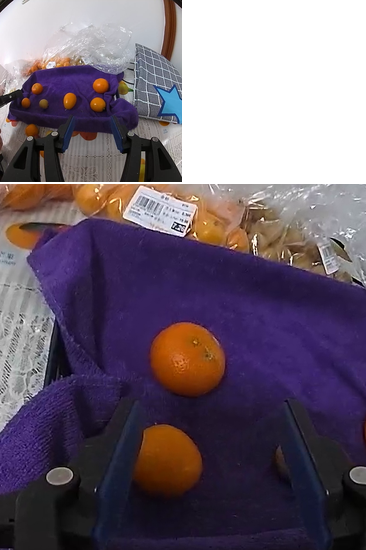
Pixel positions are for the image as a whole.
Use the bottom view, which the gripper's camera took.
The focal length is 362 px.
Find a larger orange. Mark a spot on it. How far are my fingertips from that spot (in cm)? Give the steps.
Where the fingertips would meet: pixel (210, 408), depth ≈ 13.1 cm
Larger orange: pixel (188, 358), depth ≈ 18.4 cm
Forward = object depth − fingertip depth = 18.4 − 13.1 = 5.3 cm
Right of the fingertips ≈ -1.2 cm
Down from the fingertips ≈ -1.2 cm
Total distance = √(forward² + right² + down²) = √(5.3² + (-1.2)² + (-1.2)²) = 5.6 cm
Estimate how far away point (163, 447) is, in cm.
14.3
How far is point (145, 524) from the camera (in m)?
0.14
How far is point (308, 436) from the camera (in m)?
0.09
